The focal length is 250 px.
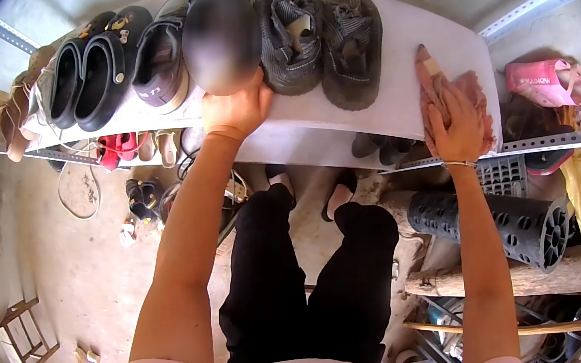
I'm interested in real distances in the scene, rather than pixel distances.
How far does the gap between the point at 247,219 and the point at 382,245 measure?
12.84 inches

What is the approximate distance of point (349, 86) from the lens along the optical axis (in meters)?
0.32

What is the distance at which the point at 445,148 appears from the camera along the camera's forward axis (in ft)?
1.14

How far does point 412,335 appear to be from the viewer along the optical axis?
1.02 m

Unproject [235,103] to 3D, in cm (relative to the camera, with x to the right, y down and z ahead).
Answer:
(-7.3, -10.3, 31.5)

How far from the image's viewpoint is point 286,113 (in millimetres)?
363

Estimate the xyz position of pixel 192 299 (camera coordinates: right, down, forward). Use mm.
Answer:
(-88, 98, 188)

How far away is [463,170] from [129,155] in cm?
100.7

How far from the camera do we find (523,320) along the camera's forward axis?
666 mm

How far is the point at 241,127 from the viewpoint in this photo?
33.3cm

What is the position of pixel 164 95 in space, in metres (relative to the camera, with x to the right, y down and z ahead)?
(-0.173, -0.122, 0.300)

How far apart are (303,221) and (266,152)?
1.085 feet

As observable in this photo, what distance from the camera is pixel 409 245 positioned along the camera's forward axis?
1059 millimetres

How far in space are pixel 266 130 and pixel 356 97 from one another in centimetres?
57.4

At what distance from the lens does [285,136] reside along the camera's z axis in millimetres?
856

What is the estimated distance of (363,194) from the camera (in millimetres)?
993

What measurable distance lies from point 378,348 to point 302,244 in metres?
0.56
